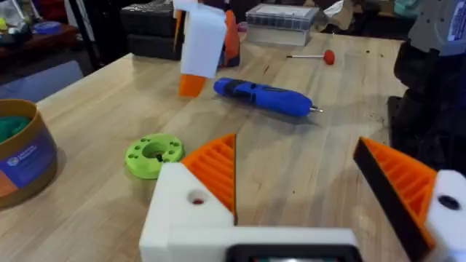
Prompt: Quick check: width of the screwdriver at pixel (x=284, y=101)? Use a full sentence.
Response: A grasp on the screwdriver at pixel (x=284, y=101) requires a jaw opening of about 1.7 in.

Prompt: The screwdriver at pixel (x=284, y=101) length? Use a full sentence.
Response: Physically, the screwdriver at pixel (x=284, y=101) is about 8.8 in in length.

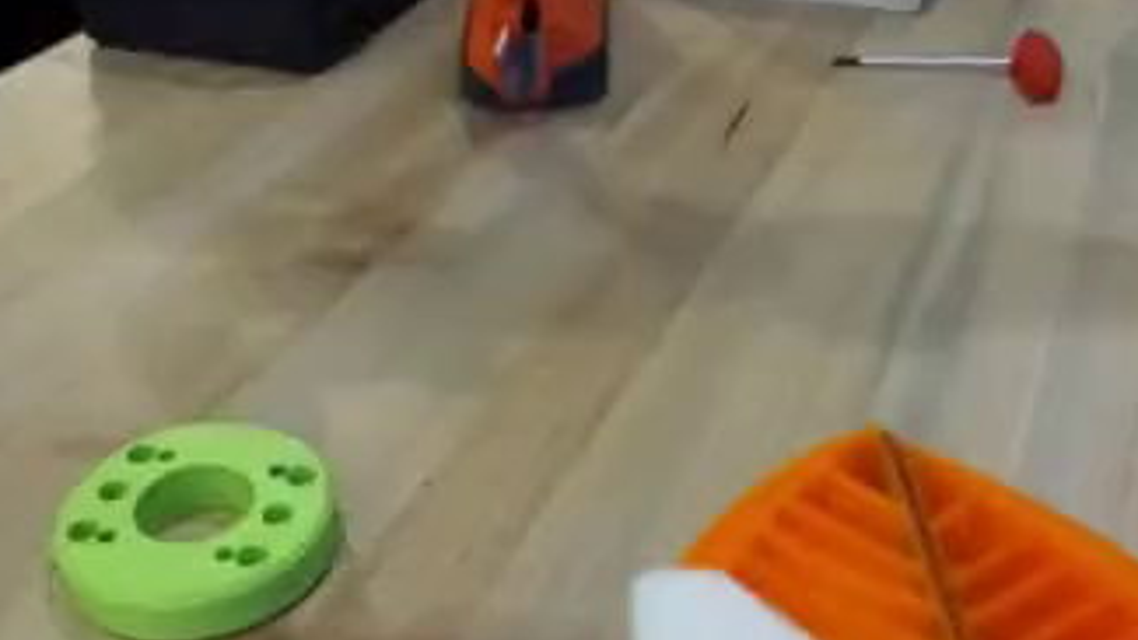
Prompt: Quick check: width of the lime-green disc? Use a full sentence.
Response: A grasp on the lime-green disc requires a jaw opening of about 3.4 in.

